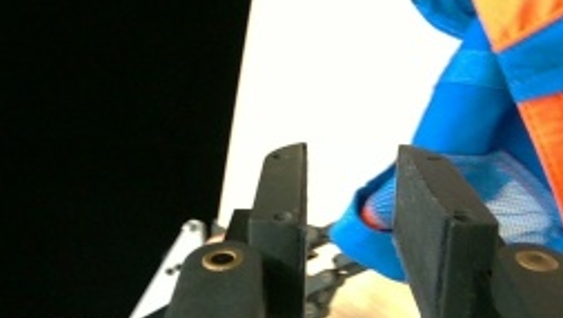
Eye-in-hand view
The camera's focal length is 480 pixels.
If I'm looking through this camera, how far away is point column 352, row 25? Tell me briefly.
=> Approximately 46.5 centimetres.
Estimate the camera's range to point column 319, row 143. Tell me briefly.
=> It's roughly 50.0 centimetres from the lens.
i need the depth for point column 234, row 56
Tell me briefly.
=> 128.6 centimetres, roughly.
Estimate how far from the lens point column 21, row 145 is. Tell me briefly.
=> About 109.4 centimetres.
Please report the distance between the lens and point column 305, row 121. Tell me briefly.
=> 52.0 centimetres.
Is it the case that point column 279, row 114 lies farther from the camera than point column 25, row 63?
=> No
